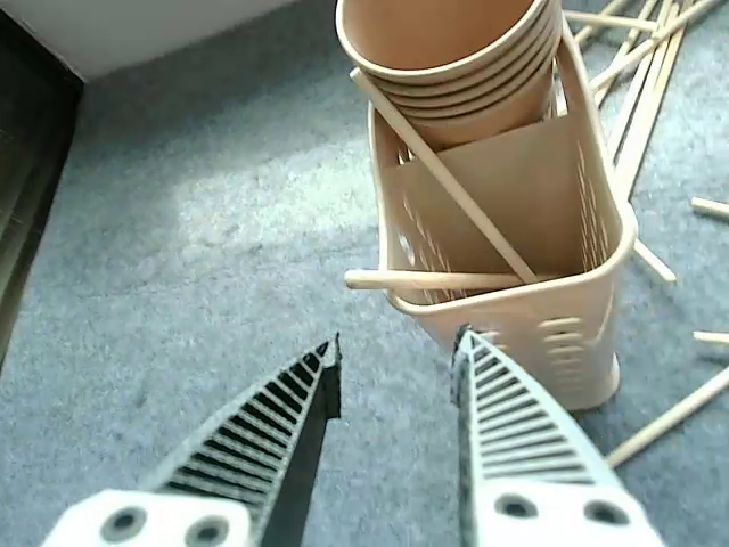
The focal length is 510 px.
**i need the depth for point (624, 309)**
28.1 centimetres

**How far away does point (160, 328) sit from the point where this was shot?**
41.2 centimetres

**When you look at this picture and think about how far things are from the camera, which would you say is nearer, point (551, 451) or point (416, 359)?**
Point (551, 451)

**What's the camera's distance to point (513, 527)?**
7.1 centimetres

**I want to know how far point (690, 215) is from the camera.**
28.8 centimetres

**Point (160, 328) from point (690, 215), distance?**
37.4 centimetres

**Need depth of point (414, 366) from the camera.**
31.4 centimetres

